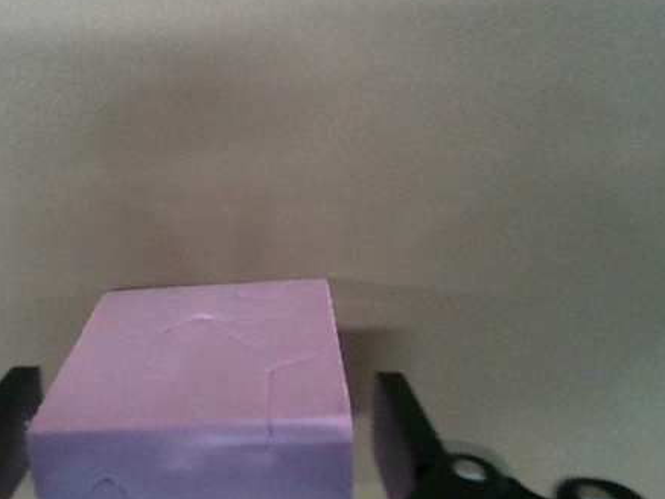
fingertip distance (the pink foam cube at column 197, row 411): 5.5 centimeters.
